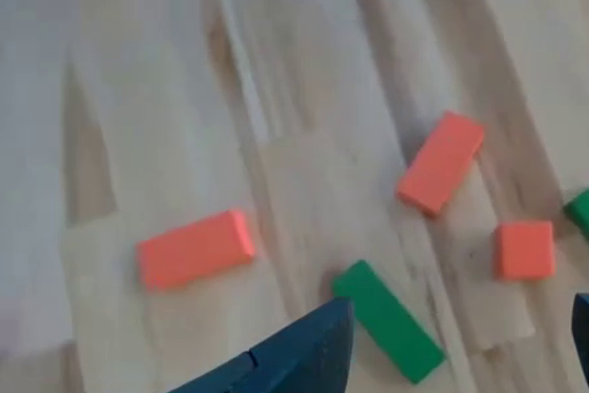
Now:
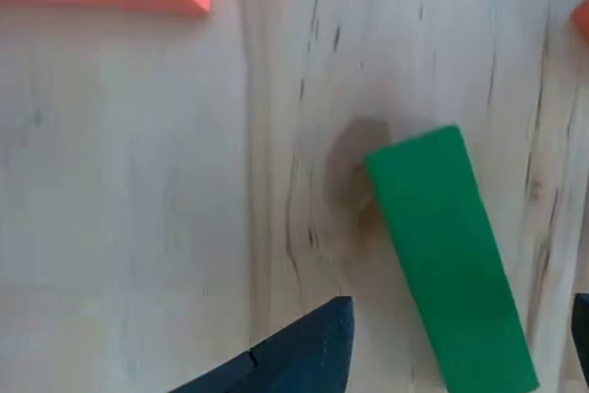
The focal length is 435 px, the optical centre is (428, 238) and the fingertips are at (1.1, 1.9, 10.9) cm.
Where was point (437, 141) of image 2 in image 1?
[356, 268]
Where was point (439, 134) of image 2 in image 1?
[356, 265]
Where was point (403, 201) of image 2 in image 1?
[352, 296]
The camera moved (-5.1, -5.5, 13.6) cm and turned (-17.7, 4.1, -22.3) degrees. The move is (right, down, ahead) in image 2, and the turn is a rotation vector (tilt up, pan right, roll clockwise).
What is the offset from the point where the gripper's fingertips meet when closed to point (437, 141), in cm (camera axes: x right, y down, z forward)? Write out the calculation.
In image 1: (356, 268)
Lens distortion: small
Corrected for the turn = (356, 268) rotated by (17.7, -4.1, 22.3) degrees = (341, 96)
Shift in x = 341 - 437 = -96 px
Pixels from centre = 341 - 428 = -87 px
Depth = (focal length · move right - pixels from centre · move ahead) / shift = (435 · (-5.1) - (-87) · 13.6) / (-96) = (-2218.5 - (-1183.2)) / (-96) = -1035.3 / (-96) = 10.8 cm
Right of the camera = (x - centre x) · depth / focal length = (437 - 428) · 10.8 / 435 = 0.2 cm
Down from the camera = (y - centre y) · depth / focal length = (141 - 238) · 10.8 / 435 = -2.4 cm
Offset = (right, down, depth) - fingertips = (0.2, -2.4, 10.8) - (1.1, 1.9, 10.9) = (-0.9, -4.3, -0.1) cm
Is that point where the fingertips would close? no
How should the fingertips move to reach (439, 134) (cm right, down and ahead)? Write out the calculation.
In image 1: (356, 265)
Lens distortion: small
Corrected for the turn = (356, 265) rotated by (17.7, -4.1, 22.3) degrees = (342, 93)
Shift in x = 342 - 439 = -97 px
Pixels from centre = 342 - 428 = -86 px
Depth = (focal length · move right - pixels from centre · move ahead) / shift = (435 · (-5.1) - (-86) · 13.6) / (-97) = (-2218.5 - (-1169.6)) / (-97) = -1048.9 / (-97) = 10.8 cm
Right of the camera = (x - centre x) · depth / focal length = (439 - 428) · 10.8 / 435 = 0.3 cm
Down from the camera = (y - centre y) · depth / focal length = (134 - 238) · 10.8 / 435 = -2.6 cm
Offset = (right, down, depth) - fingertips = (0.3, -2.6, 10.8) - (1.1, 1.9, 10.9) = (-0.8, -4.5, -0.1) cm
Is that point where the fingertips would close? no
